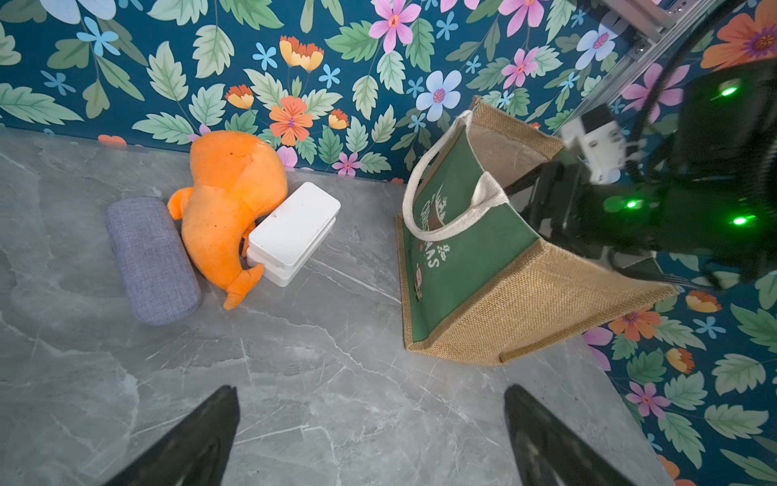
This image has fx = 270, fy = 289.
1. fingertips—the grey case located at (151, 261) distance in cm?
30.8 centimetres.
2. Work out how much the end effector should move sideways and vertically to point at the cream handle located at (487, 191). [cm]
10.9 centimetres to the right, 1.2 centimetres up.
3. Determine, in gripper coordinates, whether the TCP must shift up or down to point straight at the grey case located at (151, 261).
Down.
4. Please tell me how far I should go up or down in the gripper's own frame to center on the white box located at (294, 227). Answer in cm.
5.7 centimetres down.
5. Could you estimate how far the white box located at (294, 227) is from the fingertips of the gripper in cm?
29.8 centimetres.
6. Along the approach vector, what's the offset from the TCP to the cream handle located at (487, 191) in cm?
19.3 centimetres.
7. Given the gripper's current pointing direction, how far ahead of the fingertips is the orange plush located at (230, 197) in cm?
26.0 centimetres.
